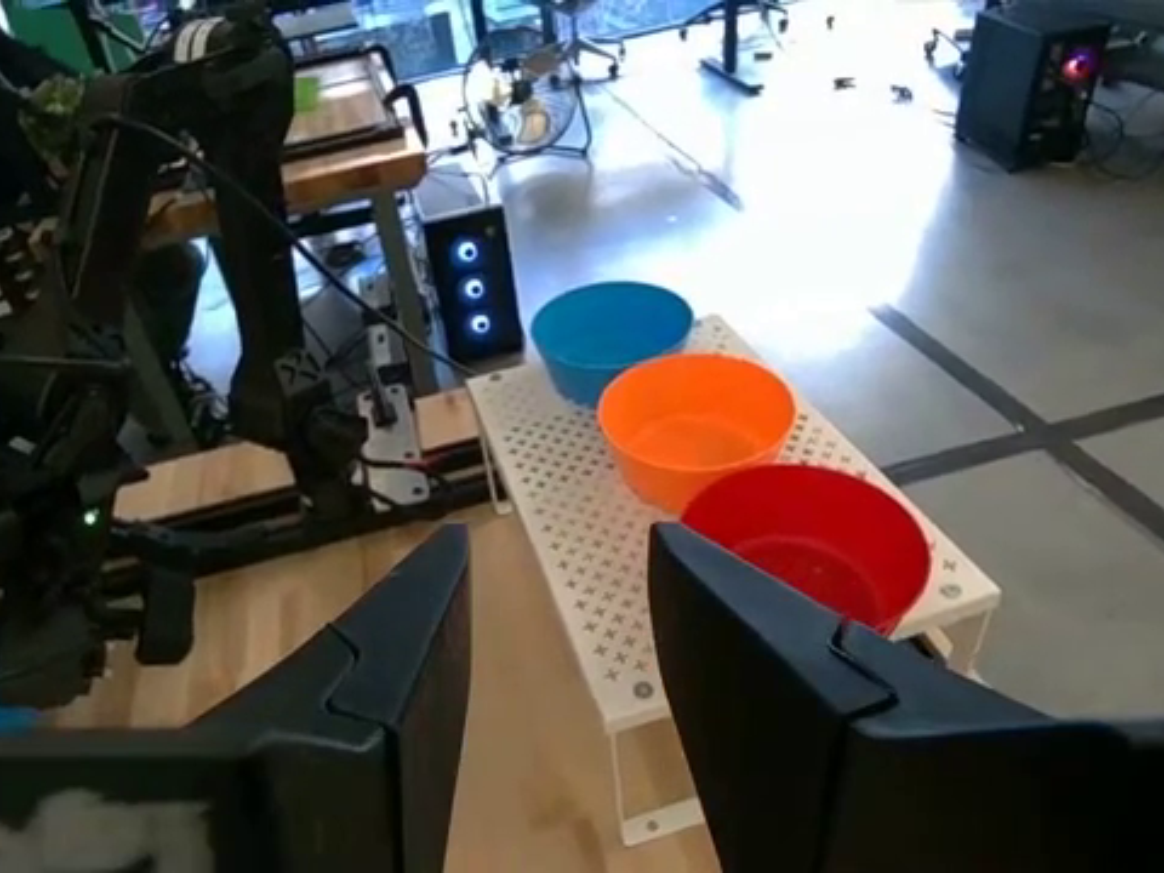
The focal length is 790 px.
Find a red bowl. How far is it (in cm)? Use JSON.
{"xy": [811, 522], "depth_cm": 43.3}
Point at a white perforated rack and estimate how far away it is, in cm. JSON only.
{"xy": [585, 517], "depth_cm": 48.8}
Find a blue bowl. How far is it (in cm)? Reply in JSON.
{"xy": [617, 323], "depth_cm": 61.4}
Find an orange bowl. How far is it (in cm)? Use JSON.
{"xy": [697, 411], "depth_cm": 52.2}
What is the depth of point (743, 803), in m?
0.08
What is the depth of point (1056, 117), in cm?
292.4
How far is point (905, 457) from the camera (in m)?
1.87
